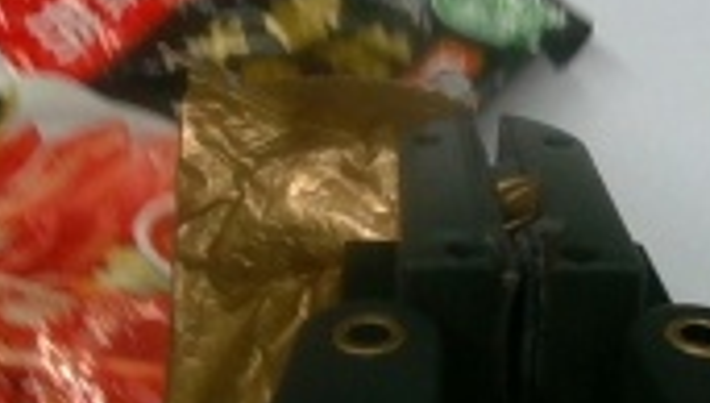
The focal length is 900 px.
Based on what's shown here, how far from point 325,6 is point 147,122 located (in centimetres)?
6.6

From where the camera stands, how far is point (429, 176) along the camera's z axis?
0.314 feet

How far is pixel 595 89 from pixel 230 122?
0.181 m

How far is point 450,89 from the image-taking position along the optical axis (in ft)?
0.816

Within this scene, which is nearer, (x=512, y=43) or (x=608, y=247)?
(x=608, y=247)

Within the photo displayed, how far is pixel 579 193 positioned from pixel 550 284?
0.017 metres

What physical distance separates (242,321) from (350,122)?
28 mm

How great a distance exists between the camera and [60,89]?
0.858 feet

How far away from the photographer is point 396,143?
0.354 feet

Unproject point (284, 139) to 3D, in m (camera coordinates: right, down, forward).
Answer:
(-0.008, -0.008, 0.109)

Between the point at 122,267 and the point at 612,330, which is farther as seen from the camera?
the point at 122,267

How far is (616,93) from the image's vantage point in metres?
0.266

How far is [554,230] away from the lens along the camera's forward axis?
3.36 inches

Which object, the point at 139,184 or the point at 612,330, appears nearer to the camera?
the point at 612,330

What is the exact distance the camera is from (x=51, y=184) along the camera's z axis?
0.245m

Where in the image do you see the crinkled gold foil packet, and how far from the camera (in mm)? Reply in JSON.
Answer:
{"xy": [263, 234], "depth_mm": 105}

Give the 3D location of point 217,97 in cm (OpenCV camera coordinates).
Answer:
(-1.7, -1.3, 11.4)

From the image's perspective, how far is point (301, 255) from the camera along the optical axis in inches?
4.09
